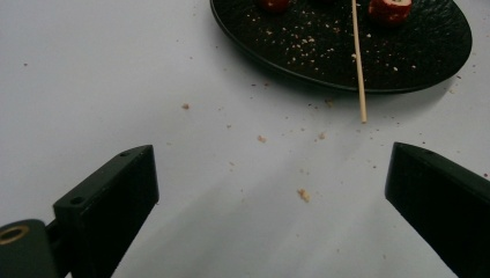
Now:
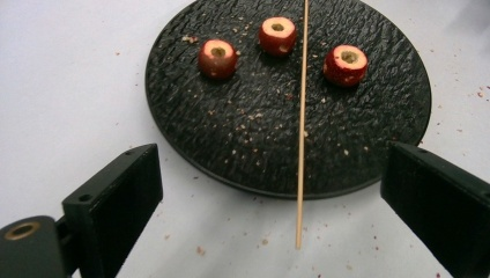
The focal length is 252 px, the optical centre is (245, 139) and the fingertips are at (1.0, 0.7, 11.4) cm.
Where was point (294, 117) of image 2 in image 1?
[343, 44]
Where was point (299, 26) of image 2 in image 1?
out of view
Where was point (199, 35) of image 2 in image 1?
out of view
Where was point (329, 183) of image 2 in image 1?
[384, 85]
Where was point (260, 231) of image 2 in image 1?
[316, 128]
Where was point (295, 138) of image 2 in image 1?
[346, 58]
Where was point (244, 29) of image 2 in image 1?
out of view
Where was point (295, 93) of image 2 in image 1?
[342, 29]
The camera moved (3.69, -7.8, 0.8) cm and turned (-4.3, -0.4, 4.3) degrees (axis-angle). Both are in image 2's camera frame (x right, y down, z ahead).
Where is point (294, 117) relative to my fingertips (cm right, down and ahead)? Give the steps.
Same point in image 1: (343, 44)
Lens distortion: small
Corrected for the turn = (343, 44) rotated by (4.3, 0.4, -4.3) degrees = (340, 14)
Disparity in y = 14 - 117 = -103 px
Pixels from centre = 14 - 139 = -125 px
Depth = (focal length * move down - pixels from centre * move ahead) / disparity = (252 * (-7.8) - (-125) * 0.8) / (-103) = (-1965.6 - (-100)) / (-103) = -1865.6 / (-103) = 18.1 cm
Right of the camera = (x - centre x) * depth / focal length = (294 - 245) * 18.1 / 252 = 3.5 cm
Down from the camera = (y - centre y) * depth / focal length = (117 - 139) * 18.1 / 252 = -1.6 cm
From the fingertips = (right, down, depth) - fingertips = (3.5, -1.6, 18.1) - (1.0, 0.7, 11.4) = (2.5, -2.3, 6.7) cm
Between the fingers? no
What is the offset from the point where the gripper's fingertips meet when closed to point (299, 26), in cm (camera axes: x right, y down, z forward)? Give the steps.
Same point in image 1: out of view, so can't triangulate
Depth by eye ≈ 22.6 cm
Right of the camera = (x - centre x) * depth / focal length = (299 - 245) * 22.6 / 252 = 4.8 cm
Down from the camera = (y - centre y) * depth / focal length = (26 - 139) * 22.6 / 252 = -10.1 cm
From the fingertips = (right, down, depth) - fingertips = (4.8, -10.1, 22.6) - (1.0, 0.7, 11.4) = (3.8, -10.8, 11.2) cm
Between the fingers? no
